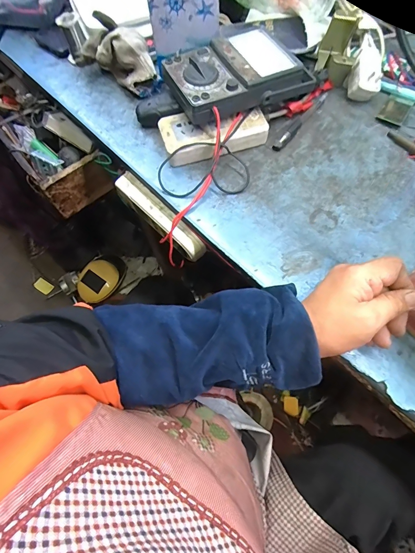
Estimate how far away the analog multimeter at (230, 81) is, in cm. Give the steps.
Edges: (171, 92), (295, 56)
Real size ≈ 18.2 cm
Apparent size = √((295 − 171)² + (92 − 56)²) = 129 px
Focal length ≈ 320 px
Depth = focal length × real size / apparent size = 320 × 18.2 / 129 = 45.1 cm
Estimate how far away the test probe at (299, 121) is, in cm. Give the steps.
Edges: (325, 92), (272, 150)
Real size ≈ 11.9 cm
Apparent size = √((325 − 272)² + (150 − 92)²) = 79 px
Depth = focal length × real size / apparent size = 320 × 11.9 / 79 = 48.2 cm
